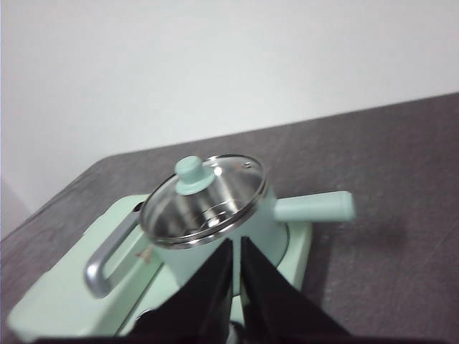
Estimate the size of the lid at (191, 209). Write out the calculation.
Physical size ≈ 14.7 cm
Opposite edges: (158, 244), (245, 156)
Size in the image = √((245 - 158)² + (244 - 156)²) = 124 px
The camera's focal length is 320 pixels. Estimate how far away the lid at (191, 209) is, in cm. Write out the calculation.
Depth = focal length × physical size / size in the image = 320 × 14.7 / 124 = 37.9 cm
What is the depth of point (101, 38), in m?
0.86
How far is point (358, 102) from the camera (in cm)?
71.7
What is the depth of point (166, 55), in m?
0.83
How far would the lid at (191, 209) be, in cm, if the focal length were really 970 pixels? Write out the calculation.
Depth = focal length × physical size / size in the image = 970 × 14.7 / 124 = 115.0 cm
